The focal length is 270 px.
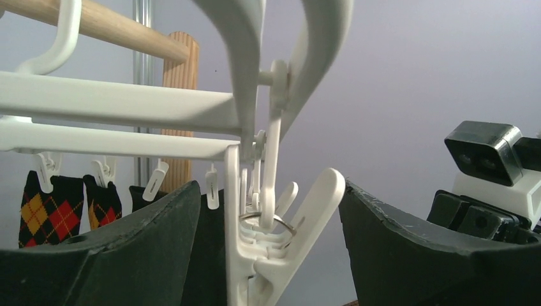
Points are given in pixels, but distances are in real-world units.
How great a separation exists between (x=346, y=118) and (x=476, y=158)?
1.100 feet

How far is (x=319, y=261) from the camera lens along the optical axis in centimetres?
58.5

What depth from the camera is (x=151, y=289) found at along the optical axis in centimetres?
8.9

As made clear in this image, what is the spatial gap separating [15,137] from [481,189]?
31.5 cm

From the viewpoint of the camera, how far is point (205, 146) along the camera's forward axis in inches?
6.80

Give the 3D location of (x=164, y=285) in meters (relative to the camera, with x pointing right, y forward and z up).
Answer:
(-0.039, 0.099, -0.048)

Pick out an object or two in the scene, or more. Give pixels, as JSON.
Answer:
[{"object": "dangling white clip", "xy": [281, 242]}]

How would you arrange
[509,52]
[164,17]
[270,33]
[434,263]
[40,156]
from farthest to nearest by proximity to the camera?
1. [164,17]
2. [270,33]
3. [509,52]
4. [40,156]
5. [434,263]

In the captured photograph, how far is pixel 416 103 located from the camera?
48.2 cm

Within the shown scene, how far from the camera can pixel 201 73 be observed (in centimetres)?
61.1

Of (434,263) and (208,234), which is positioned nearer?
(434,263)

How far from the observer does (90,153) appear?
0.544 feet

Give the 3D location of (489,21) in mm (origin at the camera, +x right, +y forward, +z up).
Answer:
(346, 432, 210)

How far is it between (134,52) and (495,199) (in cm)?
70.5

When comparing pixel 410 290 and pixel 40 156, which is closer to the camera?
pixel 410 290

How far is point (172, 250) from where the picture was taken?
0.107 meters

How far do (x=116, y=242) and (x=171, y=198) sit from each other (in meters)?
0.044

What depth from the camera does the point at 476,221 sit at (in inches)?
7.38
